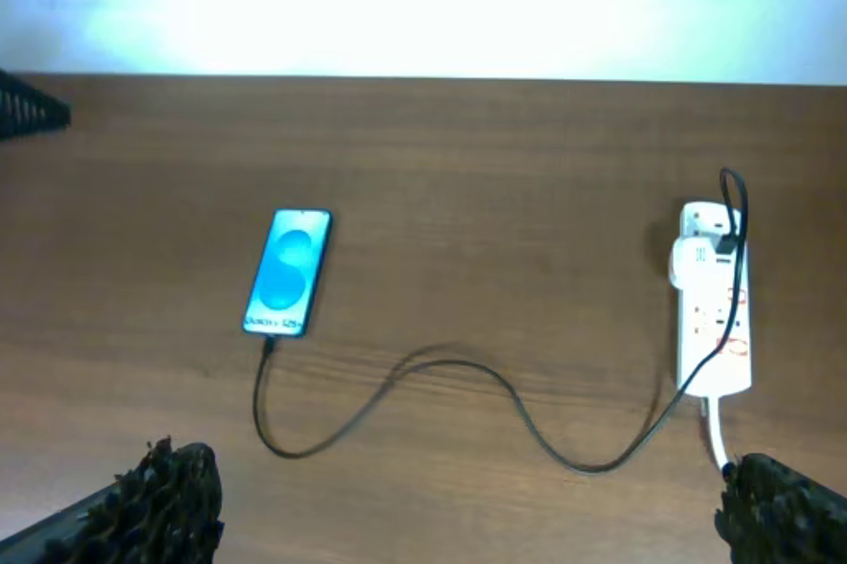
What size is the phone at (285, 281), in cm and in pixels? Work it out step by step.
Real size ≈ 15.6 cm
Edge pixels: (273, 334), (302, 210)
Size in the image = √((302 − 273)² + (334 − 210)²) = 127 px
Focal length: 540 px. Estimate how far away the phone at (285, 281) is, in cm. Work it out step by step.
Distance = focal length × real size ÷ size in the image = 540 × 15.6 ÷ 127 = 66.3 cm
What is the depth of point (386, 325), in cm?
59.8
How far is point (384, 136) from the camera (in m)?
0.703
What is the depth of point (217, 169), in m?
0.710
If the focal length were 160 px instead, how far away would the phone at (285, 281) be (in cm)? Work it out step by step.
Distance = focal length × real size ÷ size in the image = 160 × 15.6 ÷ 127 = 19.7 cm
